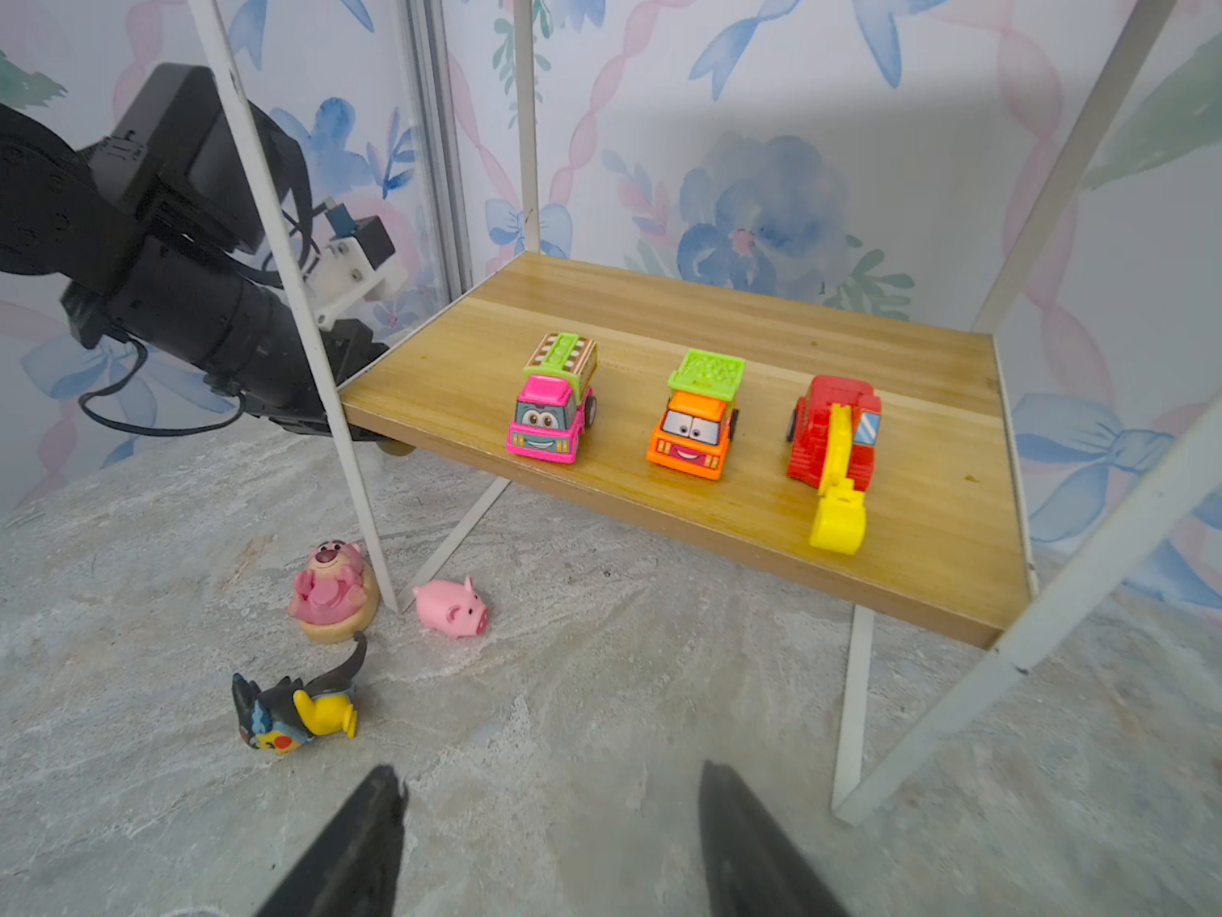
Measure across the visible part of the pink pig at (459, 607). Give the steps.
Real size ≈ 4.4 cm
Endpoints: (417, 611), (485, 605)
Size in pixels = √((485 − 417)² + (611 − 605)²) = 68 px
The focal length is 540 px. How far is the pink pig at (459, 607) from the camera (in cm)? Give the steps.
Distance from the camera = focal length × real size ÷ size in pixels = 540 × 4.4 ÷ 68 = 34.9 cm
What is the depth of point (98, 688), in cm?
34.0
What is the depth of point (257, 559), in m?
0.412
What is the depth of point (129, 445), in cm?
55.2
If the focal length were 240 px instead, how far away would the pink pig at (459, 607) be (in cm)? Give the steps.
Distance from the camera = focal length × real size ÷ size in pixels = 240 × 4.4 ÷ 68 = 15.5 cm
